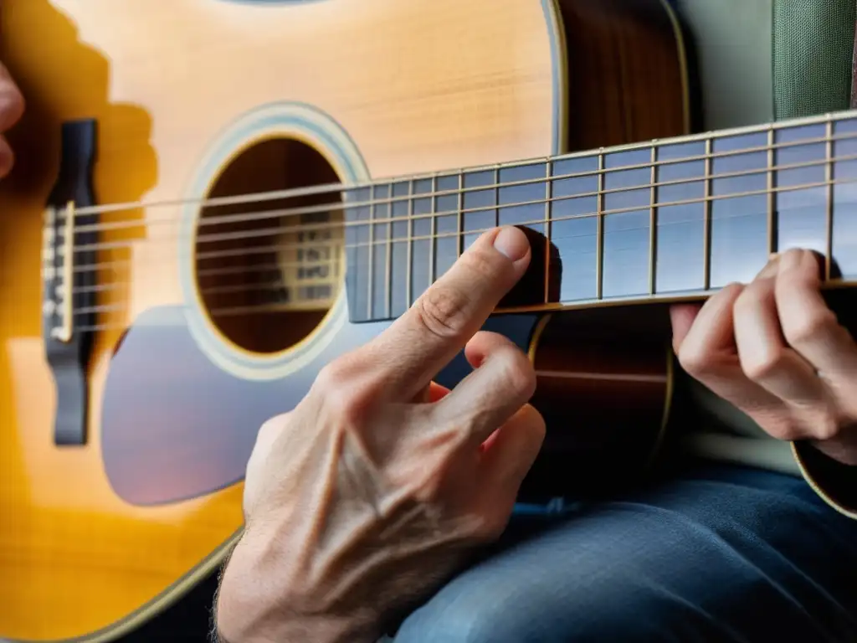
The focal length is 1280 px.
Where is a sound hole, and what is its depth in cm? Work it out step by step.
Location: (271, 247)
Edge pixels: (257, 352), (284, 139)
Apparent size = √((284 − 257)² + (352 − 139)²) = 215 px
Actual size ≈ 10.0 cm
Depth = focal length × actual size / apparent size = 1280 × 10.0 / 215 = 59.5 cm
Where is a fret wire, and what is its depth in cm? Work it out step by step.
Location: (829, 203)
Edge pixels: (826, 281), (828, 115)
Apparent size = √((828 − 826)² + (281 − 115)²) = 166 px
Actual size ≈ 5.0 cm
Depth = focal length × actual size / apparent size = 1280 × 5.0 / 166 = 38.6 cm
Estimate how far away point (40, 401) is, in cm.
62.2
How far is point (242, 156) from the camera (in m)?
0.583
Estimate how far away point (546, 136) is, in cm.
47.0
